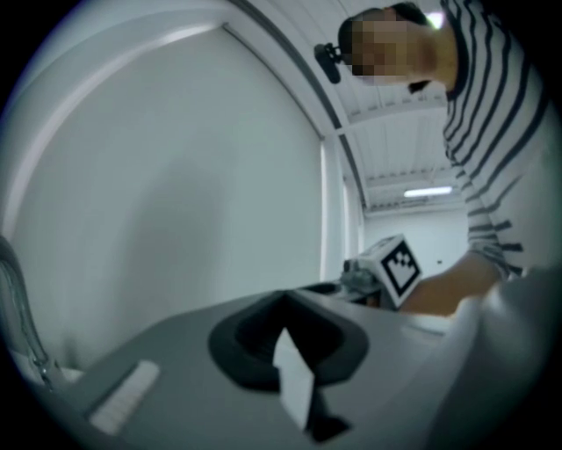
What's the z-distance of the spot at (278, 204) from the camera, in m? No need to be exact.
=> I'd estimate 0.66m.
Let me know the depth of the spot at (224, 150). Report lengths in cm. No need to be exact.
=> Somewhere near 43cm.
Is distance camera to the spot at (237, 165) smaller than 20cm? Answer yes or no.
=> no
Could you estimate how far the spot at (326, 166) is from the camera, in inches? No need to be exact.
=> 52in or so.
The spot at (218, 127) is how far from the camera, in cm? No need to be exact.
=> 40cm from the camera.
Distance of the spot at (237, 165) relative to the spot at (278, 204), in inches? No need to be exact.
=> Just about 11in.
